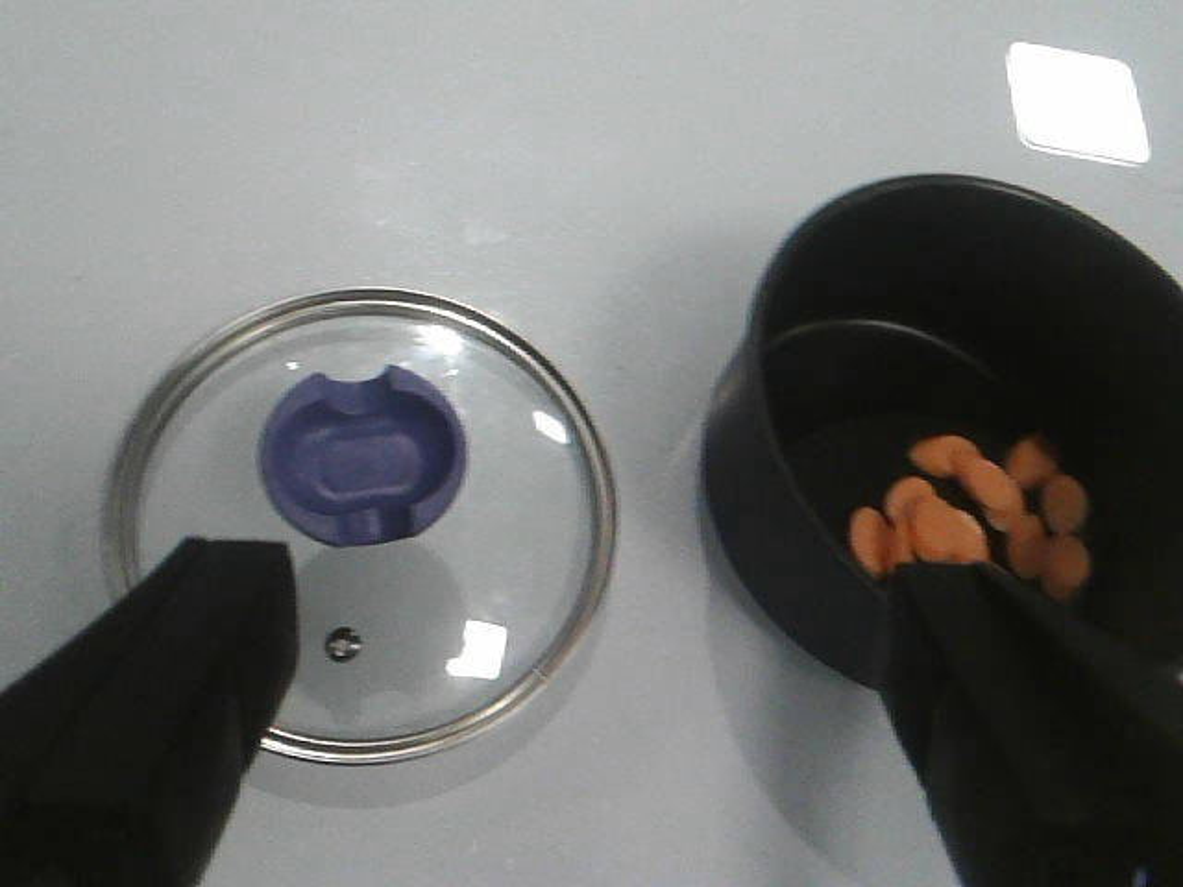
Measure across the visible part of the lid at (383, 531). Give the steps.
Actual size ≈ 17.9 cm
Edge pixels: (203, 341), (535, 691)
Apparent size = √((535 - 203)² + (691 - 341)²) = 482 px
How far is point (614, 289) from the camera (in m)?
0.386
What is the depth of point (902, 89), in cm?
46.1
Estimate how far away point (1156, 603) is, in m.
0.301
